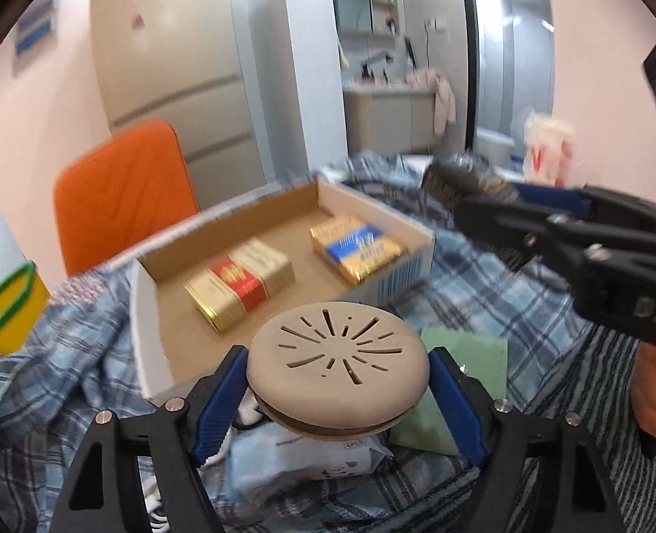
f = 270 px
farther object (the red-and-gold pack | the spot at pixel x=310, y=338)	red-and-gold pack
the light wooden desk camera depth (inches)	light wooden desk not visible
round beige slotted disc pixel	x=337, y=358
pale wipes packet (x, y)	x=302, y=459
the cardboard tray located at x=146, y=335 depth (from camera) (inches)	7.2
